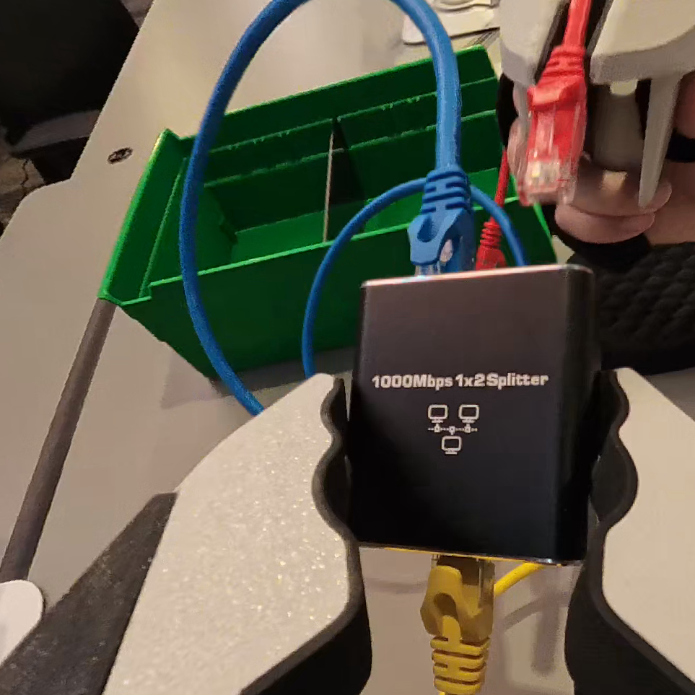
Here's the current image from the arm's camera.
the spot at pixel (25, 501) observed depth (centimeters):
47
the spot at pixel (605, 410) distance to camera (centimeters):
11
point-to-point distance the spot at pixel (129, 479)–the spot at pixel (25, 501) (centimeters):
8
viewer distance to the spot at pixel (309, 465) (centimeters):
10
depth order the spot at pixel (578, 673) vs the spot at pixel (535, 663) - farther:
spot at pixel (535, 663)
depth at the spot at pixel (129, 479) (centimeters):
45
